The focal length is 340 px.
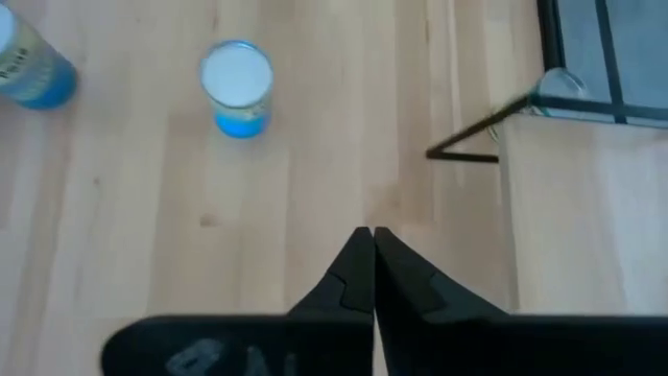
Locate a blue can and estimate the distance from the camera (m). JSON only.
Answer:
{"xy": [237, 88], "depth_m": 0.320}

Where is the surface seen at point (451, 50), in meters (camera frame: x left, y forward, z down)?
(-0.168, 0.489, -0.195)

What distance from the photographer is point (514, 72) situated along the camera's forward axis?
504mm

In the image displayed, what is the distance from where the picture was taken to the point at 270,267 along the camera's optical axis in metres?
0.386

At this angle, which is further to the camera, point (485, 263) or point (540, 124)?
point (485, 263)

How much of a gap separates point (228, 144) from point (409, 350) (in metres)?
0.373

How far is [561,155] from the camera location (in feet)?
1.031

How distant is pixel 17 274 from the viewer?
1.104ft

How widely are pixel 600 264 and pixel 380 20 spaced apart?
0.388 m

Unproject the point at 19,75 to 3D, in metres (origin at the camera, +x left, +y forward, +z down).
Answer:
(0.290, 0.311, -0.101)

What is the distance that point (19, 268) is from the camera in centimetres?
33.8

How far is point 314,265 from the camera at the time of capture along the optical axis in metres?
0.397

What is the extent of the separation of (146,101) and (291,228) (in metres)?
0.222

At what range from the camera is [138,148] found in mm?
380

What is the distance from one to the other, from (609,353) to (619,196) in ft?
1.226

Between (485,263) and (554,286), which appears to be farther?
(485,263)

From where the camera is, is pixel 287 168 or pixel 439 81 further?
pixel 439 81

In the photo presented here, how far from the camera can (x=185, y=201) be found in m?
0.380
